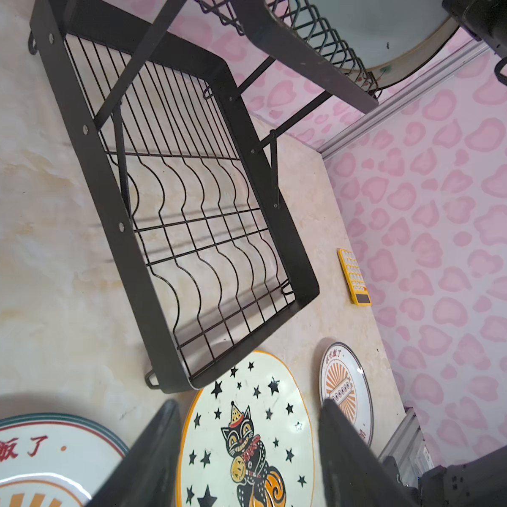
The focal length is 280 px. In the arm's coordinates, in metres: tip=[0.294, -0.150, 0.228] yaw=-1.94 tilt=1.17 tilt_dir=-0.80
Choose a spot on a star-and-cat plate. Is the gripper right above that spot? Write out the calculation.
Star-and-cat plate: pixel (220, 479)
Where the gripper would land: (64, 426)
Error right in the image ≈ 0.170 m
Error up in the image ≈ -0.046 m
Image right, in the arm's axes = (cos(yaw), sin(yaw)) = (cos(-1.94), sin(-1.94)) = (-0.361, -0.933)
Image up, in the arm's axes = (-sin(yaw), cos(yaw)) = (0.933, -0.361)
Move = error right × image right + error up × image up = 0.170 × (-0.361, -0.933) + (-0.046) × (0.933, -0.361) = (-0.104, -0.142) m
Target = tip + move = (0.294, -0.150) + (-0.104, -0.142) = (0.190, -0.292) m
Distance to move = √((-0.104)² + (-0.142)²) = 0.176 m
Lined up (within 0.02 m)? 0.176 ≥ 0.02, so no
